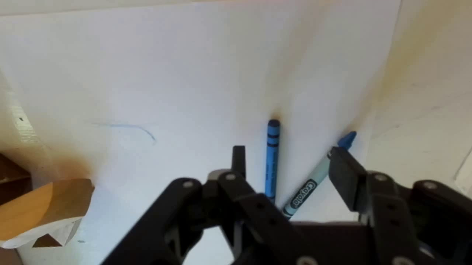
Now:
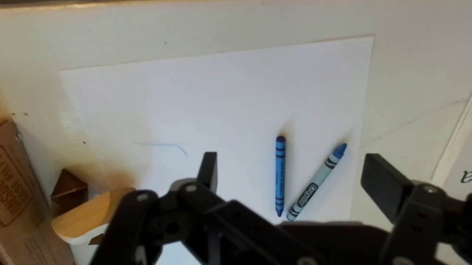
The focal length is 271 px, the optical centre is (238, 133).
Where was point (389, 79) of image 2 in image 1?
[418, 48]
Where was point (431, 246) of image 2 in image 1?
on the gripper
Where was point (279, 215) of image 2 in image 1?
hidden
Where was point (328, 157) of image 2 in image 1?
[332, 148]
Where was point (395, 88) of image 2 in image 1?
[424, 61]
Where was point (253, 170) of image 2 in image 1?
hidden
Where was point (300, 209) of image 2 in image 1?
[294, 211]
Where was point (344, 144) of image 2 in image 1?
[353, 132]
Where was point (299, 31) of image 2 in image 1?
out of view
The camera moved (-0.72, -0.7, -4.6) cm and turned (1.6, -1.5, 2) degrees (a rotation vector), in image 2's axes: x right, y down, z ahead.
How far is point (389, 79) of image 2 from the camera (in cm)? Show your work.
In image 1: (418, 48)
Lens distortion: small
Corrected for the turn = (418, 48) rotated by (-1.6, 1.5, -2) degrees = (424, 48)
Parallax in x = 424 − 389 = 35 px
Pixels from centre = 424 − 238 = 186 px
Depth = (focal length × move right − pixels from centre × move ahead) / parallax = (271 × (-0.72) − 186 × (-4.6)) / 35 = (-195.12 − (-855.6)) / 35 = 660.48 / 35 = 18.9 cm
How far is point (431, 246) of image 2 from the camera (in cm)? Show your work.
In image 1: it moves with the camera, so can't triangulate
Depth ≈ 7.6 cm
